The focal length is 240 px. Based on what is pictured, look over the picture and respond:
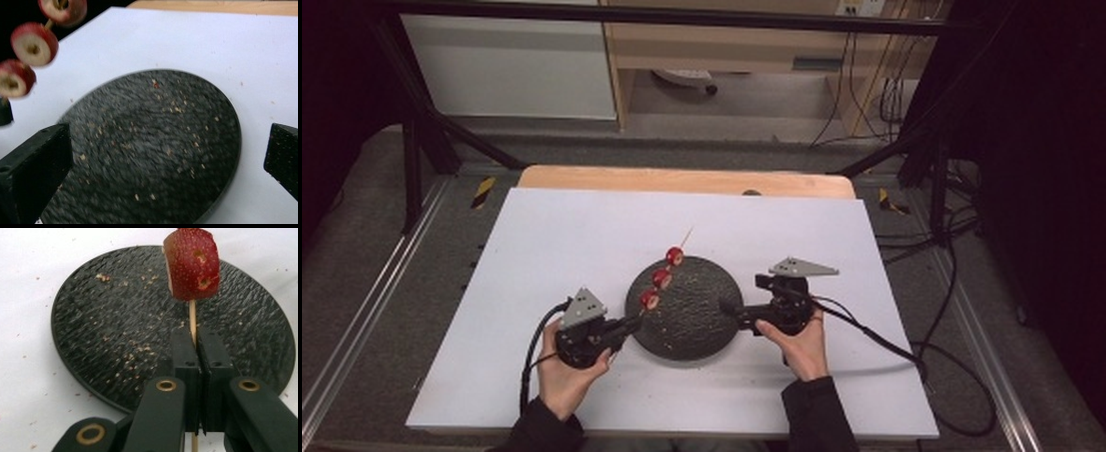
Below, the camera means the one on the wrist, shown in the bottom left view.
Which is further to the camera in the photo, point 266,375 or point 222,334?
point 222,334

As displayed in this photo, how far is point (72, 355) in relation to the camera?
172 mm

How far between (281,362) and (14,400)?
0.201m

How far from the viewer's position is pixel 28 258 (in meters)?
0.271

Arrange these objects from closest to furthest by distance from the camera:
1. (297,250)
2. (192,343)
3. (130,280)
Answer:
1. (192,343)
2. (130,280)
3. (297,250)

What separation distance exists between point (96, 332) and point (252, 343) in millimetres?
133

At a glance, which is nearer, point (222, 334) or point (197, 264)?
point (197, 264)

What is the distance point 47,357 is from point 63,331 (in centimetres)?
2.7

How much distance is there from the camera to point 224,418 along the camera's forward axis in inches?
2.73

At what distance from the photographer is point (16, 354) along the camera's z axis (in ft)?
0.633

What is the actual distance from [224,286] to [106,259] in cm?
12.8

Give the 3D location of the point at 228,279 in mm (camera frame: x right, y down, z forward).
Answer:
(89, -67, 260)

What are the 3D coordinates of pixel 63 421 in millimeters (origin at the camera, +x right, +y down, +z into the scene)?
(-56, 54, 164)

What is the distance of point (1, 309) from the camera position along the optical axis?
0.220 meters

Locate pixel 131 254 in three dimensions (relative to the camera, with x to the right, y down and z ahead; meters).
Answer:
(-0.019, -0.094, 0.263)

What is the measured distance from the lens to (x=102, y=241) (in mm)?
312

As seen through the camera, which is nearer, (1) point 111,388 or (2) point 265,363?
(1) point 111,388

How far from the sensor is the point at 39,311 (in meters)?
0.223

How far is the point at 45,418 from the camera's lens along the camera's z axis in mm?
164

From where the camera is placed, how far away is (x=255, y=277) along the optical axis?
11.80 inches

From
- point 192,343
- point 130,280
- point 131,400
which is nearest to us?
point 192,343

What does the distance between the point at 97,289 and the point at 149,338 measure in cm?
7.0

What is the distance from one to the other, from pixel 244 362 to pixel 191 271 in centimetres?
13.8
